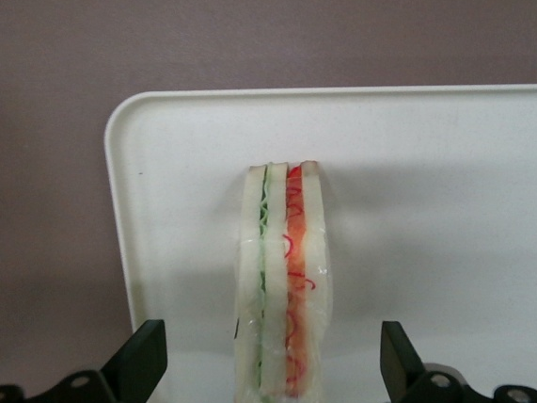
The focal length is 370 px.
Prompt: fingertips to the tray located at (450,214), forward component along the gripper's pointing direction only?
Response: About 4.2 inches.

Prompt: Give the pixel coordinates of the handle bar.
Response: I can't find the handle bar in this picture.

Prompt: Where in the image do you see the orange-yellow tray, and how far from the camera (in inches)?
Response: I can't see the orange-yellow tray here.

